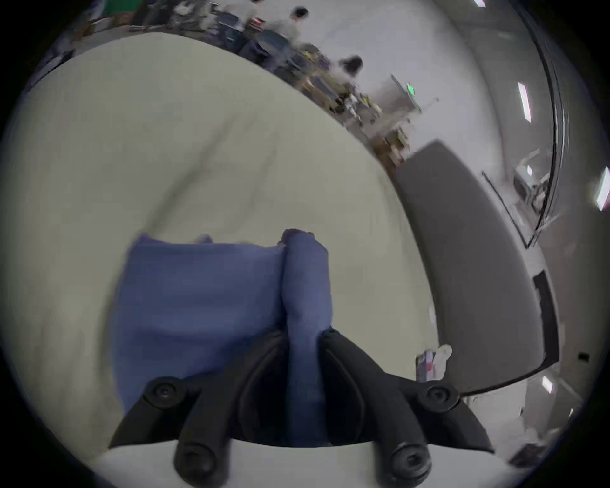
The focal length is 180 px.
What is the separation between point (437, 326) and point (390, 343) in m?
0.494

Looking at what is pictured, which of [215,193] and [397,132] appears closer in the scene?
[215,193]

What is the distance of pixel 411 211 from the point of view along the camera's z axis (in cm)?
94.5

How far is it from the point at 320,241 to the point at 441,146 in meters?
1.236

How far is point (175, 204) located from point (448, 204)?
1097 millimetres

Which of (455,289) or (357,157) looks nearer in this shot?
(455,289)

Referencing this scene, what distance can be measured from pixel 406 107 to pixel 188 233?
23.258ft

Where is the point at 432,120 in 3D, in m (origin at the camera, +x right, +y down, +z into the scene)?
(4.391, -4.270, 4.199)

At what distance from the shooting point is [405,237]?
2.403ft

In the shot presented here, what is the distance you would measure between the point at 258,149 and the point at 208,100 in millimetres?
198

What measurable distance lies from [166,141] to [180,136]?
0.029m

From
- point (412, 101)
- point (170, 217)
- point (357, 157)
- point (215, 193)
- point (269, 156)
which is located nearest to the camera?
point (170, 217)

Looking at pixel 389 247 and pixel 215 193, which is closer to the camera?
pixel 215 193

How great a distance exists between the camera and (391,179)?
1.156 meters

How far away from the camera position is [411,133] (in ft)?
15.808

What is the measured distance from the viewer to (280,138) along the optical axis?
40.4 cm

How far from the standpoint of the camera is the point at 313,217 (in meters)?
0.342

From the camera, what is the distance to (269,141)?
1.200ft

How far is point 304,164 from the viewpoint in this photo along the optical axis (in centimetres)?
41.8

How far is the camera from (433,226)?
80.0 centimetres

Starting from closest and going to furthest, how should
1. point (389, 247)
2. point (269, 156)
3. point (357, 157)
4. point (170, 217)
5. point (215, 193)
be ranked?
point (170, 217)
point (215, 193)
point (269, 156)
point (389, 247)
point (357, 157)

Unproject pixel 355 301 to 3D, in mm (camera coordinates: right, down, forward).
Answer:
(94, 106, 317)

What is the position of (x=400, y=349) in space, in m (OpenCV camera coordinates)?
(0.232, 0.256, 0.353)
